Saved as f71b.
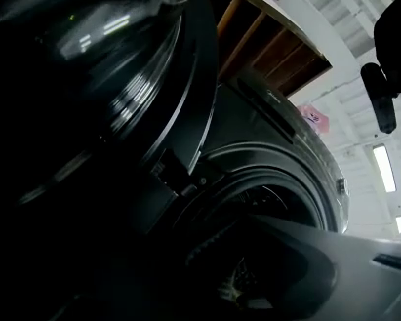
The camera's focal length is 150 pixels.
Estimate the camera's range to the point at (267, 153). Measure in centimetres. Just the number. 26
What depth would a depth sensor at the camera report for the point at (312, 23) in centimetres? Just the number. 80
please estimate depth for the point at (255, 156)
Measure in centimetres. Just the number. 25
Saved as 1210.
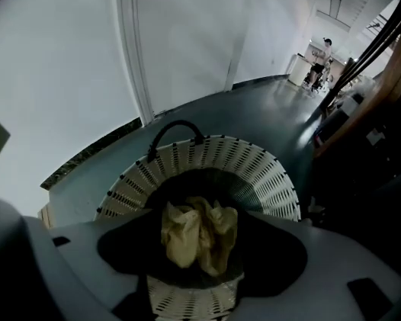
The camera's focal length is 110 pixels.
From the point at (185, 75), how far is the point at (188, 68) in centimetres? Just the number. 7
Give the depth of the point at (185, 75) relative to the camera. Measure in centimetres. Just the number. 76
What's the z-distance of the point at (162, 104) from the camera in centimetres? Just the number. 82
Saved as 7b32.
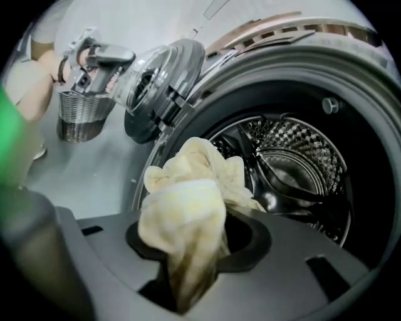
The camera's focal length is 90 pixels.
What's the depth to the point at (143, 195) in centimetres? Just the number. 23
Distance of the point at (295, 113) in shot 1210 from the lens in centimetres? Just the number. 123
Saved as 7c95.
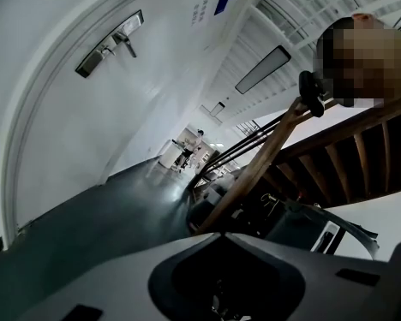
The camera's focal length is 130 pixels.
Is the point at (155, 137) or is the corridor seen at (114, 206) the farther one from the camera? point at (155, 137)
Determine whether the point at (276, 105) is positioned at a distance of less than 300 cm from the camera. yes
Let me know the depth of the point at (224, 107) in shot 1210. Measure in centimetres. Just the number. 104
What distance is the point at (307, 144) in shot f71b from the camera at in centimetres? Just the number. 30
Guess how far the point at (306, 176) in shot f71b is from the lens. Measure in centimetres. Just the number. 29
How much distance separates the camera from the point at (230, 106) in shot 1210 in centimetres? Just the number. 107
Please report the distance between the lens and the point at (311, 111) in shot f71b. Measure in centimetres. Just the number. 49
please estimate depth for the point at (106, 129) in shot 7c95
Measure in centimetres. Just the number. 80
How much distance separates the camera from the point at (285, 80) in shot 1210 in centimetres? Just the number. 214
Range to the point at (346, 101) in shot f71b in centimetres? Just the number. 116
